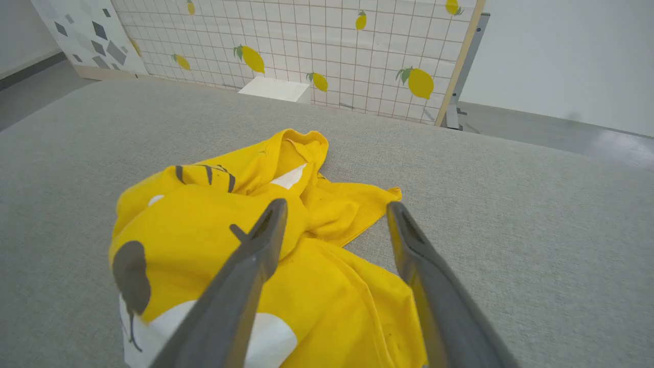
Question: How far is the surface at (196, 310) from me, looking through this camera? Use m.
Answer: 0.06 meters

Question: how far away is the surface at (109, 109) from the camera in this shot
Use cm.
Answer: 39 centimeters

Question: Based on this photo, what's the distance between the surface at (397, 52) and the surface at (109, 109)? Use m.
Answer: 0.72 meters

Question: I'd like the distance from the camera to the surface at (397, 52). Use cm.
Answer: 75 centimeters

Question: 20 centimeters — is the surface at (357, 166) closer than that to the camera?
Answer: no

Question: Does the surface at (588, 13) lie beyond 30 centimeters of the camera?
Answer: yes

